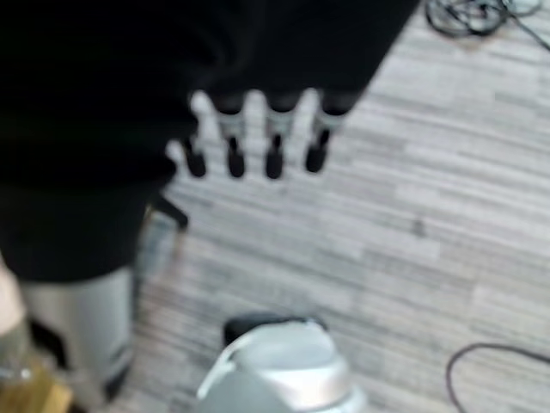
dist pixel (400, 311) to pixel (381, 343) (inches) = 2.7
pixel (120, 346) camera depth (inches) = 3.3
pixel (486, 93) depth (from camera) (inches) = 24.4
distance from camera to pixel (517, 197) (inches) = 21.5
depth difference (pixel (345, 132) farther than pixel (400, 311)) (inches) = 4.5
3D dist pixel (345, 132) to pixel (120, 346) (inches) = 24.8
pixel (507, 180) distance from lens (inches) = 22.0
pixel (381, 343) depth from viewpoint (inches) = 19.5
